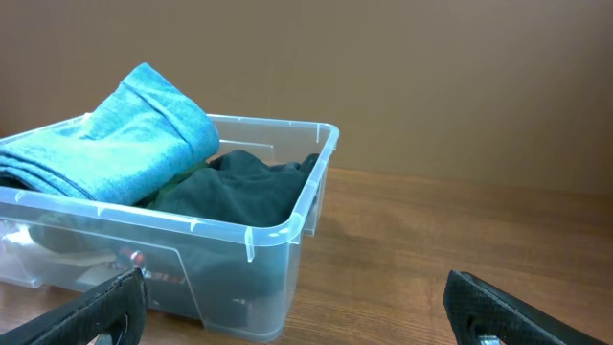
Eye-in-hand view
- does the camera sit more than 32 mm from pixel 511,315
Yes or no?
= Yes.
- What's the depth to pixel 217,84? Use millimetres.
= 621
- Between pixel 295,107 and pixel 608,152, what's the distance? Use millimetres.
= 545
- I wonder if pixel 177,107 is further away from the camera than pixel 295,107. Yes or no?
= No.
